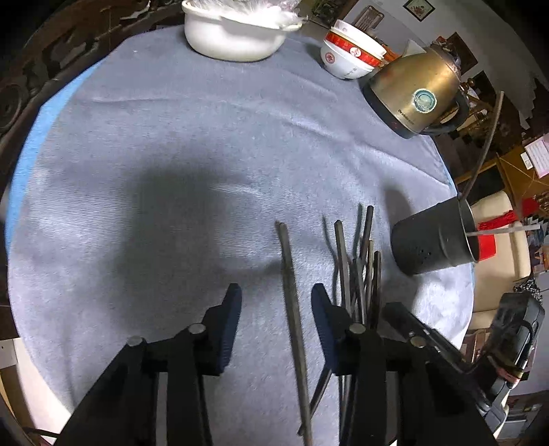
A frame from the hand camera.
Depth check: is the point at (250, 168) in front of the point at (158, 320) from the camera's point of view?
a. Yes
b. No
b
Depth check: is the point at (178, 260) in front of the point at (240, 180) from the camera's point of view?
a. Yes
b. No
a
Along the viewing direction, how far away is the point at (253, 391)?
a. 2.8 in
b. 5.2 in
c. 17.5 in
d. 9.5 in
b
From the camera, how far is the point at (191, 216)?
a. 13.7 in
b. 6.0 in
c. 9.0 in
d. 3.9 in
b
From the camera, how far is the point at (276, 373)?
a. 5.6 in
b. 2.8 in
a
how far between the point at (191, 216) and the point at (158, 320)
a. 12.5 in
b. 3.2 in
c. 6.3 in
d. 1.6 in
b
